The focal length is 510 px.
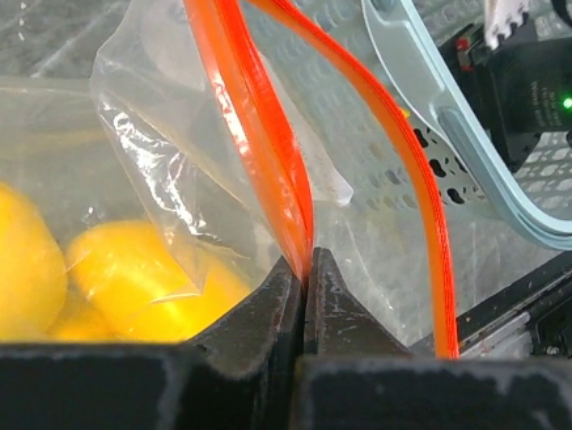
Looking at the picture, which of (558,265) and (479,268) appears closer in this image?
(479,268)

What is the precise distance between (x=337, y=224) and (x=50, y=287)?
220 millimetres

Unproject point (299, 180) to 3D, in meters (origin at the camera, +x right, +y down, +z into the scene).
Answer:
(0.003, -0.008, 0.114)

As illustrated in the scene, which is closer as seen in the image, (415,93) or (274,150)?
(274,150)

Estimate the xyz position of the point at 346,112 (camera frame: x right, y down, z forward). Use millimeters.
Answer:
(41, -69, 339)

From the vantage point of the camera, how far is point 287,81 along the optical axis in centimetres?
37.3

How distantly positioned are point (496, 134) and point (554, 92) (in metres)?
0.042

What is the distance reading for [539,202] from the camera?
32.6cm

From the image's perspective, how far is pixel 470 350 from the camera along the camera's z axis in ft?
1.541

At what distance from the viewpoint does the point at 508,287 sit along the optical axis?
0.506 m

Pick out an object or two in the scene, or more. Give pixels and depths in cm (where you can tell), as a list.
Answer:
- orange zipper [258,113]: 11.3 cm
- basket wall [439,47]

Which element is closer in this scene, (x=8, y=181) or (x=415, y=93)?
(x=415, y=93)

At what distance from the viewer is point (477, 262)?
1.586 ft

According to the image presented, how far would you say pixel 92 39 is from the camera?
1.101 feet

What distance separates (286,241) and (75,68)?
0.883 ft

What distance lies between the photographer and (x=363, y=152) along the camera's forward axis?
1.168 ft

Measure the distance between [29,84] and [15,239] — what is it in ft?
0.359

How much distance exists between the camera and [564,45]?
0.263 m
